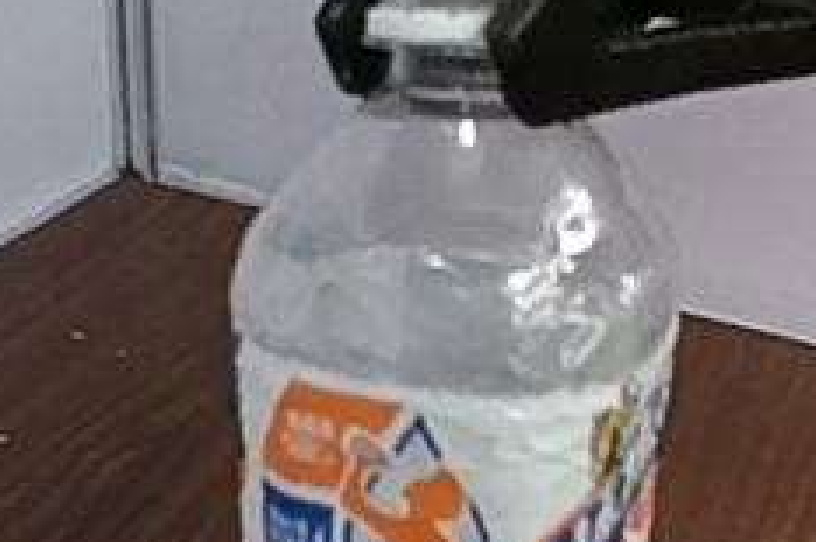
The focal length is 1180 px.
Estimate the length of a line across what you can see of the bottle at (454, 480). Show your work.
Physical size: about 6.1 cm
Edge pixels: (243, 480), (653, 480)
Size in pixels = 653 - 243 = 410 px
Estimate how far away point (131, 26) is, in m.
0.934
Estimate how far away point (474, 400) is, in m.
0.147
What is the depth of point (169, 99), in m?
0.969
